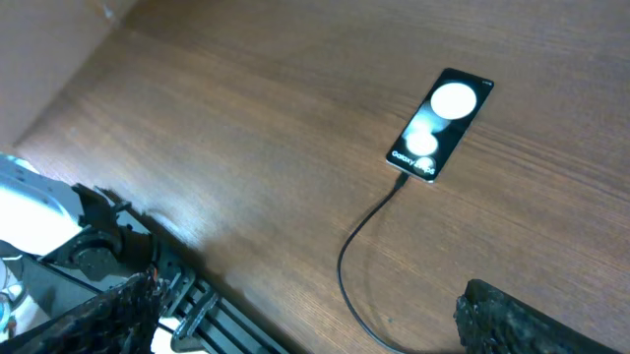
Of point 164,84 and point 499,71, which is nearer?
point 499,71

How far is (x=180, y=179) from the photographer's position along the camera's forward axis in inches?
21.02

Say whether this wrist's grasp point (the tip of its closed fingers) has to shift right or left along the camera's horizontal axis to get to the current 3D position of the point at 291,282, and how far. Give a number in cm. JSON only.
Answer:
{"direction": "left", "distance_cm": 2.6}

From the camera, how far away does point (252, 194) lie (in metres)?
0.477

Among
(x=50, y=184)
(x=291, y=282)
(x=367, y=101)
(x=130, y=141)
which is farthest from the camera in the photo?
(x=130, y=141)

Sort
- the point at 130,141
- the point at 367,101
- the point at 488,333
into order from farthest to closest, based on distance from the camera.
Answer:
the point at 130,141 > the point at 367,101 > the point at 488,333

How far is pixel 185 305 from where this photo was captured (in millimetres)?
414

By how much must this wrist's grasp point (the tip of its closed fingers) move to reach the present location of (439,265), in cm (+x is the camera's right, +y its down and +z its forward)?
(14.4, 6.5, 26.5)

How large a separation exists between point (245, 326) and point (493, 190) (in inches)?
13.25

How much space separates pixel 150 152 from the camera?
583 millimetres

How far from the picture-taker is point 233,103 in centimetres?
56.5

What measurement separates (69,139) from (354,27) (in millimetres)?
635

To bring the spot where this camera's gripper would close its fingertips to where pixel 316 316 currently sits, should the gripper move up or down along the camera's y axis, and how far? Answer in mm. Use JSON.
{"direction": "down", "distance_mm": 132}

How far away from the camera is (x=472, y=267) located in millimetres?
348

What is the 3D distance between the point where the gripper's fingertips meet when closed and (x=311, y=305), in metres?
0.315

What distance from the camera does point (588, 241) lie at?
324 mm

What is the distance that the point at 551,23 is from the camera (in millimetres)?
434

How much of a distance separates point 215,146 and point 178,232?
0.152 m

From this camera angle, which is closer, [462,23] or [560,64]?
[560,64]

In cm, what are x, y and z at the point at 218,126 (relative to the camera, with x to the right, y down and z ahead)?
(-16.4, -8.7, 55.5)

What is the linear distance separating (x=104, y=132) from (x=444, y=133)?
2.108ft

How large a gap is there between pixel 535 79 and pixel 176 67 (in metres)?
0.631

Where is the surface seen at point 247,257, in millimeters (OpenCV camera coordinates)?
(-89, 111, 439)

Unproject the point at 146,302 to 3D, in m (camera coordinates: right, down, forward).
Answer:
(-0.046, 0.035, 0.089)

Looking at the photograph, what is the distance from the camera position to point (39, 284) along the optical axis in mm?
338

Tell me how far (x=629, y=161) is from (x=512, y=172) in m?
0.111
